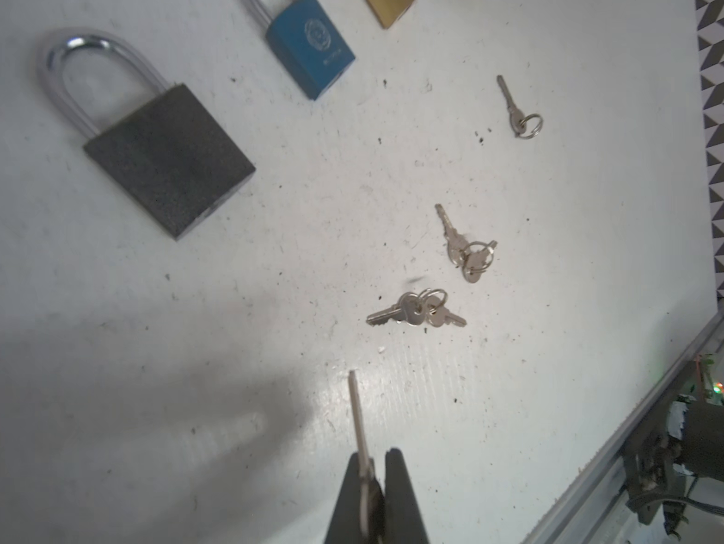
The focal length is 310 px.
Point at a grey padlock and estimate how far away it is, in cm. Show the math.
Position in the image: (168, 153)
Opposite edges: (92, 158), (171, 88)
Apparent size = √((171 − 92)² + (158 − 88)²) = 106 px
Real size ≈ 2.9 cm
Distance from the camera = focal length × real size / apparent size = 310 × 2.9 / 106 = 8.5 cm
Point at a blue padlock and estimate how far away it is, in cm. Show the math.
Position in the image: (307, 43)
Opposite edges: (272, 49), (325, 13)
Apparent size = √((325 − 272)² + (49 − 13)²) = 64 px
Real size ≈ 2.4 cm
Distance from the camera = focal length × real size / apparent size = 310 × 2.4 / 64 = 11.6 cm
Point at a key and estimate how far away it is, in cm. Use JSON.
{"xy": [458, 244], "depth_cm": 16.2}
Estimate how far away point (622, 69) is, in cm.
27.7
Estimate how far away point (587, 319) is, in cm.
23.6
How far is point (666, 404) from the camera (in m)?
0.295
